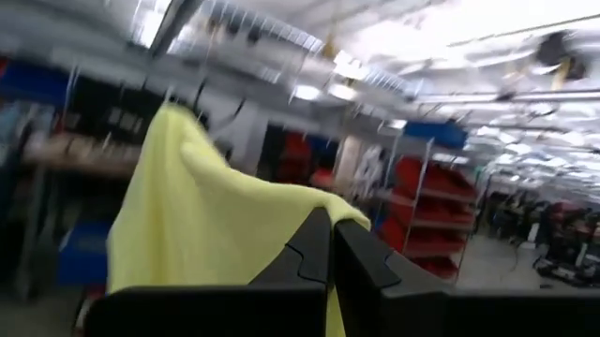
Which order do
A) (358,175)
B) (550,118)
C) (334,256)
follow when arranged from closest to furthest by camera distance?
(334,256) < (358,175) < (550,118)

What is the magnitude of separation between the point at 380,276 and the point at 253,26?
455.9cm

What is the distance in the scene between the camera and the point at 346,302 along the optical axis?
0.082 metres

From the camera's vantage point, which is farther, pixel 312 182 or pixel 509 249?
pixel 509 249

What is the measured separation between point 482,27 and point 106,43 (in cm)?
474.9

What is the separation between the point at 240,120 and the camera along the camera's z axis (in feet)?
14.658

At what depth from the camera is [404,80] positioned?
4.535 m

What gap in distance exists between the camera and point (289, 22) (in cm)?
413.7

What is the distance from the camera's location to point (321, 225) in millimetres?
89

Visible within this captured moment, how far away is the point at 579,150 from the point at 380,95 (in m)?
3.126

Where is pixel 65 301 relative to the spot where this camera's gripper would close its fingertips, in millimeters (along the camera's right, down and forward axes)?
(-1548, 842, 1843)

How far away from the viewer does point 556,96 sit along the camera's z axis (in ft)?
12.942

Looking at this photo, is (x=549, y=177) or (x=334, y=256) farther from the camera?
(x=549, y=177)

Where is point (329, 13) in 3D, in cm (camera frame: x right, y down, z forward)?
(36.6, -202.1, 388.9)

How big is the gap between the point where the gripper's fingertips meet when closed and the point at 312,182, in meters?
4.041

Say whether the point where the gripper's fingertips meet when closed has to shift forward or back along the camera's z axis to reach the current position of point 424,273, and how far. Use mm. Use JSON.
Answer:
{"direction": "back", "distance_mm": 46}

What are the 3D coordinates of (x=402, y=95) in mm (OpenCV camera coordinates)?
(1637, -1211, 4872)

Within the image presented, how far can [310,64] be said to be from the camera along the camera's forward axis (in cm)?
457.8

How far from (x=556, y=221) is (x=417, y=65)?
3.383 m

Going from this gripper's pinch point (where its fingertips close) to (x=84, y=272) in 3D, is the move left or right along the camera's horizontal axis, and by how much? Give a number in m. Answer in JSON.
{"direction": "left", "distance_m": 1.233}

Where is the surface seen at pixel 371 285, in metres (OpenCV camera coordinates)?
(0.015, 0.024, 0.062)

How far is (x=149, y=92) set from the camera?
3.215 metres

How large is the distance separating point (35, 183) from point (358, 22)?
12.405ft

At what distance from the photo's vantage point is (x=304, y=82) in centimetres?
475.1

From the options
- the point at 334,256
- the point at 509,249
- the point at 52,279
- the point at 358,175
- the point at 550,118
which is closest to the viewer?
the point at 334,256

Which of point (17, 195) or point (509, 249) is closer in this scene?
point (17, 195)

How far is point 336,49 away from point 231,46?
1502mm
